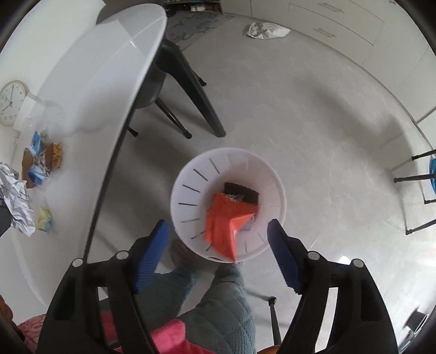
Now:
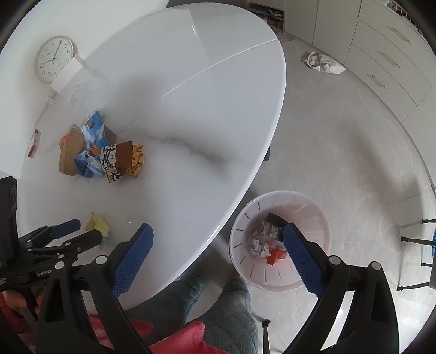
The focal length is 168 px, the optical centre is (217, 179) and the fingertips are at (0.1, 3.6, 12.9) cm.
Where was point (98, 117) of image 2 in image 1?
[37, 135]
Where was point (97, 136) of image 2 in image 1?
[37, 149]
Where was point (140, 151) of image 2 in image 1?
[58, 147]
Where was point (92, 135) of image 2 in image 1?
[35, 150]
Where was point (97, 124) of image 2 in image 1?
[37, 140]
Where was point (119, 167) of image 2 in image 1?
[47, 164]
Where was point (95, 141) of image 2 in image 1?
[36, 153]
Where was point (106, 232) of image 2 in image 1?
[47, 219]
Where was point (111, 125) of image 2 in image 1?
[48, 138]
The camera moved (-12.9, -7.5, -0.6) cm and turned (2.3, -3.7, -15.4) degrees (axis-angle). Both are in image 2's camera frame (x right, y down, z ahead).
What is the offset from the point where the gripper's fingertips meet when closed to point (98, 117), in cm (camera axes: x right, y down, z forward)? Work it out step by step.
Match in image 1: (37, 135)
Lens distortion: too large to triangulate
Estimated depth ≈ 21.3 cm
Right of the camera ≈ -19.7 cm
Down from the camera ≈ -10.3 cm
From the fingertips = (right, down, depth) - fingertips = (-19.7, -10.3, 21.3) - (0.1, 3.6, 12.9) = (-19.8, -13.9, 8.4) cm
Is that point where the fingertips would close? no
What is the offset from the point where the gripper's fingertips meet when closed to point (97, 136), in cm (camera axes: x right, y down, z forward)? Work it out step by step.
Match in image 1: (37, 149)
Lens distortion: too large to triangulate
Estimated depth ≈ 20.8 cm
Right of the camera ≈ -18.7 cm
Down from the camera ≈ -6.8 cm
From the fingertips = (right, down, depth) - fingertips = (-18.7, -6.8, 20.8) - (0.1, 3.6, 12.9) = (-18.8, -10.4, 7.9) cm
Is that point where the fingertips would close? no
